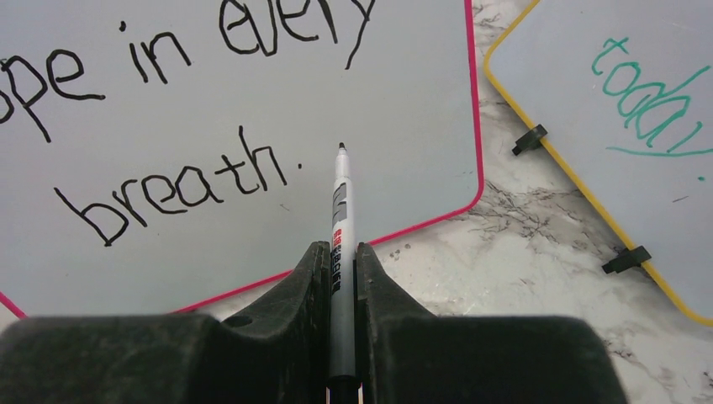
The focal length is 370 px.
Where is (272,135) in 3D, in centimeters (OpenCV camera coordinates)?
(-6.5, -5.2, 27.9)

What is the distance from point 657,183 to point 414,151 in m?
0.221

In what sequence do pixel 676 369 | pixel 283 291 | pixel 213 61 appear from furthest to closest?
1. pixel 676 369
2. pixel 213 61
3. pixel 283 291

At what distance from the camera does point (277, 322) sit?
71 mm

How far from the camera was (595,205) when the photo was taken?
356mm

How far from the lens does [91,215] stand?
0.273 metres

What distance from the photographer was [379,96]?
0.935 ft

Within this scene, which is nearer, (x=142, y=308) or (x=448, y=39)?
(x=448, y=39)

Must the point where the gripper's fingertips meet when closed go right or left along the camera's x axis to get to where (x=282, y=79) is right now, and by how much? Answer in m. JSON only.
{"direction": "left", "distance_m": 0.049}

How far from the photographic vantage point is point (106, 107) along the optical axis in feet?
0.792

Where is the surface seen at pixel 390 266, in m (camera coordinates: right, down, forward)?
(0.033, 0.063, 0.371)

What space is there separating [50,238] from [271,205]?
165 millimetres

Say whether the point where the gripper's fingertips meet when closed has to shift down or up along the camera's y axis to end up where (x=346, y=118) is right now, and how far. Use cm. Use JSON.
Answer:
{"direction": "up", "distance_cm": 8.7}

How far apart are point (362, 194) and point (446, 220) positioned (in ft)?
0.370

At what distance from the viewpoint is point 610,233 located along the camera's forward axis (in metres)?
0.377

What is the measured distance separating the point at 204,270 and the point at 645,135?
413mm

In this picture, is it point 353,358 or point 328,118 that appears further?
point 328,118

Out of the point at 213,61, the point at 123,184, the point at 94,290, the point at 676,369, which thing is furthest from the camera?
the point at 676,369

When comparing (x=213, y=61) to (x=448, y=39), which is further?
(x=448, y=39)

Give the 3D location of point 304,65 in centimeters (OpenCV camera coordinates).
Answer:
(-3.8, -10.0, 26.0)

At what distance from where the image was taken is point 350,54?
26.4 cm

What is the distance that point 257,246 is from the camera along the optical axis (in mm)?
321

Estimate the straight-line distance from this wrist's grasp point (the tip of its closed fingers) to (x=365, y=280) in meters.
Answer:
0.049

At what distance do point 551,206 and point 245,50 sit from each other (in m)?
0.335

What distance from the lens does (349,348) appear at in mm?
102

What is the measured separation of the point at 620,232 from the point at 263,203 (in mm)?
331

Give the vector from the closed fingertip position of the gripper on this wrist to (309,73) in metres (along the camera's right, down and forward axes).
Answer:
(-0.029, -0.114, 0.115)
